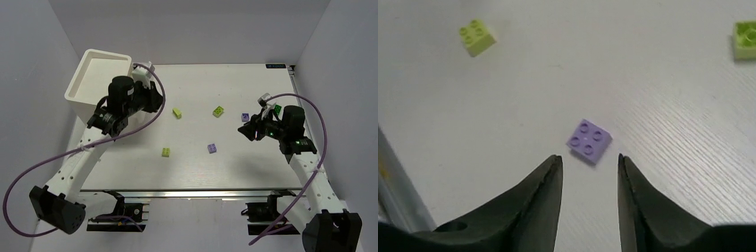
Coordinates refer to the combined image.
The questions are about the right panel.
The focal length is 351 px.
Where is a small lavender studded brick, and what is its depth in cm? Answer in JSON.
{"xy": [591, 139], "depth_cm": 33.9}
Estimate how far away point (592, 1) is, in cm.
42.0
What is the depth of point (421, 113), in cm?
41.6
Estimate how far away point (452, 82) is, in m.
0.422
